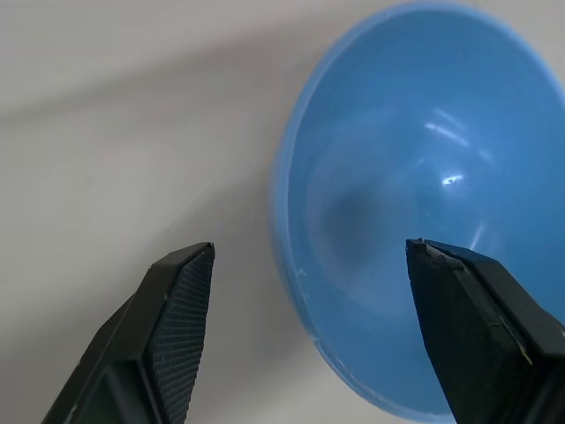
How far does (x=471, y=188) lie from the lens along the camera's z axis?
0.547ft

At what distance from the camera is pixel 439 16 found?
0.355 ft

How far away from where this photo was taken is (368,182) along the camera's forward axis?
152mm

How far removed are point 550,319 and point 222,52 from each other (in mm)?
142

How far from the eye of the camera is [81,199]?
0.128 meters

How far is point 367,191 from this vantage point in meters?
0.152

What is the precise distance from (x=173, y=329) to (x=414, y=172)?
0.429 ft

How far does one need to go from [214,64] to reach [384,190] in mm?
92

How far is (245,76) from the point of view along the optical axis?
15.0 cm

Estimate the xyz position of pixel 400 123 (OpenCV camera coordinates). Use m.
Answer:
(0.055, -0.040, 0.155)

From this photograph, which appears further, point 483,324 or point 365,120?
point 365,120

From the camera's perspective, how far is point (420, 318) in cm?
9.2

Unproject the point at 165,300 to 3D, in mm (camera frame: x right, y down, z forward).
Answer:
(-22, 17, 68)

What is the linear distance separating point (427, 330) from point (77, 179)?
0.125m

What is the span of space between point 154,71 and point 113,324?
0.108 m

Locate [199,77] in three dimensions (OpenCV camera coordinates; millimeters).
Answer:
(-32, -56, 144)

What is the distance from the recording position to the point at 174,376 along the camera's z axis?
0.069 meters

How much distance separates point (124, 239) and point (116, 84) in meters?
0.060

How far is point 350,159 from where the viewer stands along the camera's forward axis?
14.8 cm

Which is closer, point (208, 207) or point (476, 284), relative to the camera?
point (476, 284)

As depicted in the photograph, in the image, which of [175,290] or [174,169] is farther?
[174,169]
